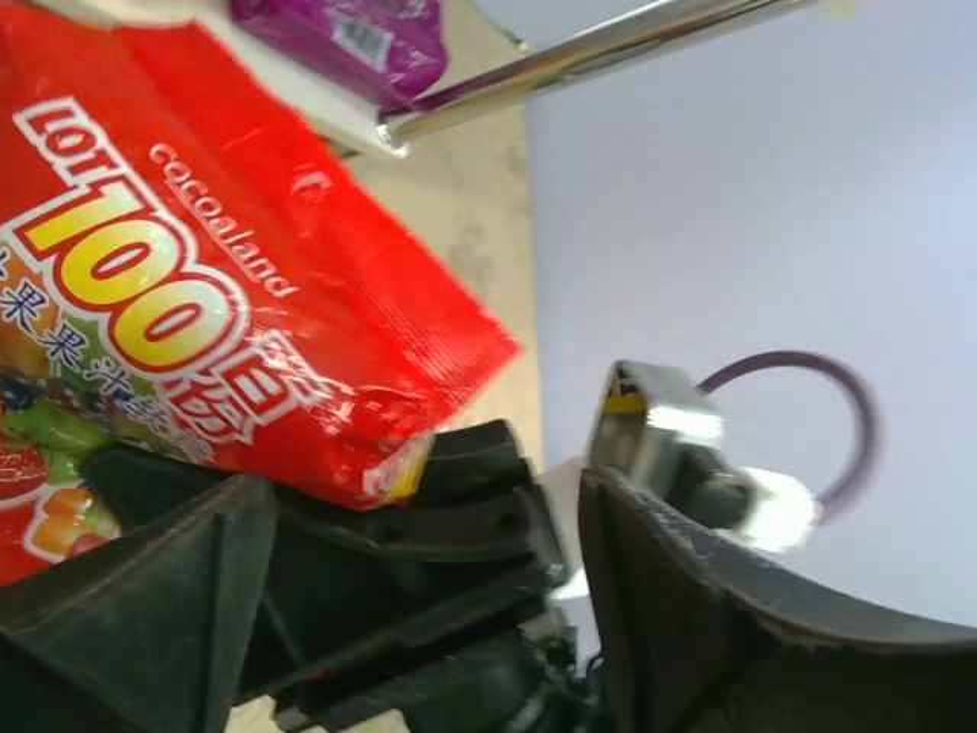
Prompt: Moving a pointer leftward across the image, is the red pouch seen at (144, 283) reached after the purple pouch seen at (368, 41)?
Response: Yes.

Prompt: If you walked around to the far side and faced the camera, would the purple pouch seen at (368, 41) be on your right or left relative to the red pouch seen at (144, 283)?
Response: Left.

Prompt: Applying a synthetic depth-of-field filter focused right near the lens, which would lose less detail, the red pouch seen at (144, 283) or the purple pouch seen at (368, 41)?
Response: The red pouch.

Prompt: Would the purple pouch seen at (368, 41) lead if the red pouch seen at (144, 283) and the purple pouch seen at (368, 41) got reeled in toward the camera together?
Response: No.

